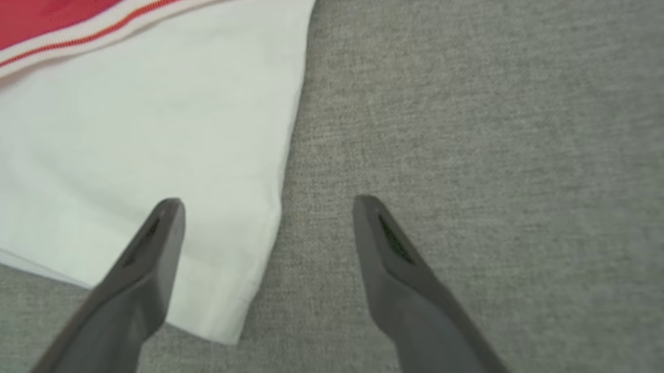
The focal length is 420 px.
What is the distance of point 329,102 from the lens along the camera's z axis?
0.131 m

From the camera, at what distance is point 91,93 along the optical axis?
140 mm

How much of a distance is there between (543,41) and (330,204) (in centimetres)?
7.4

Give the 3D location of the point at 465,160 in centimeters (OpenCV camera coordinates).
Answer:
(3.4, -0.7, 12.0)

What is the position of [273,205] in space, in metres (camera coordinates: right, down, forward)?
(-0.017, 0.006, 0.121)

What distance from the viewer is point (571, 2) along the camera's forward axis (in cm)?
13.0

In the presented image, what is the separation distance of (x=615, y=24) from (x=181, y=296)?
141 mm

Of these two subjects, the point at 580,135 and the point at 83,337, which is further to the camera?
the point at 580,135

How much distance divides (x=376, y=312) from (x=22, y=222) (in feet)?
0.389

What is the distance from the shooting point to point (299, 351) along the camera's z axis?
11.3 centimetres

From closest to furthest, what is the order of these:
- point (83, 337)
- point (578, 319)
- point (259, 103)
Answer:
1. point (83, 337)
2. point (578, 319)
3. point (259, 103)

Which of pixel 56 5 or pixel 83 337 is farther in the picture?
pixel 56 5

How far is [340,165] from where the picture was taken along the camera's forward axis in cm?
12.5

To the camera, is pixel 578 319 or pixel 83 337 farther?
pixel 578 319

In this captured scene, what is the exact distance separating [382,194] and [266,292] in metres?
0.042

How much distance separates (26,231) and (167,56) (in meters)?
0.077

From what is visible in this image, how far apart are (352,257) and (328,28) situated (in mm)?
75

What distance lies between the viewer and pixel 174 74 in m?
0.139

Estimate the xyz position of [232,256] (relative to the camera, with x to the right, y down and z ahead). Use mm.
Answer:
(-28, 20, 119)

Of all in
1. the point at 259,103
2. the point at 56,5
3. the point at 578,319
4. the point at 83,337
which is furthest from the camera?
the point at 56,5

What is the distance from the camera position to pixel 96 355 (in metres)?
0.062

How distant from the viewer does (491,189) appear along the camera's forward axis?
0.117m

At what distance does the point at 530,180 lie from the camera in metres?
0.116
